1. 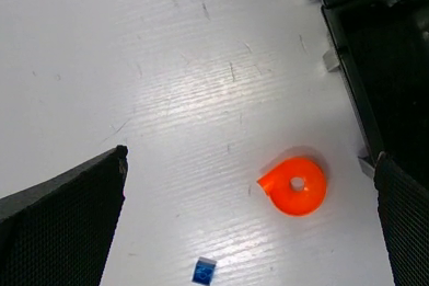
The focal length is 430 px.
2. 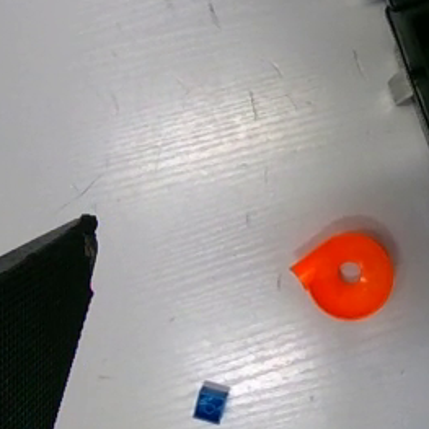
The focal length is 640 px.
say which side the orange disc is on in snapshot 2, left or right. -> right
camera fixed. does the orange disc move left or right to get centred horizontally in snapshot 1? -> left
